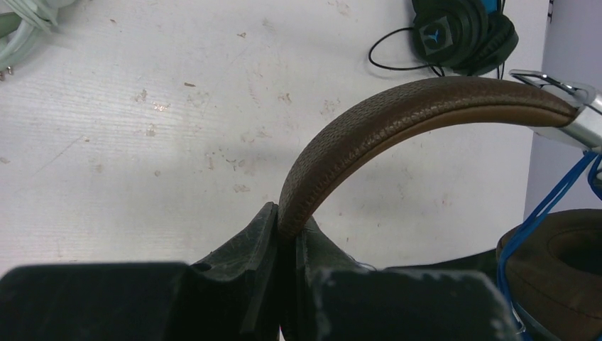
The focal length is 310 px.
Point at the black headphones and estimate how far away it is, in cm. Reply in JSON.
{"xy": [465, 39], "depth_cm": 42.4}
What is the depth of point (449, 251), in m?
0.576
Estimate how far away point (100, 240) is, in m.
0.336
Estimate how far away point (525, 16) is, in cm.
61.5
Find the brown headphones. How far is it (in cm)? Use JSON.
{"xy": [554, 288], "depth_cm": 13.0}
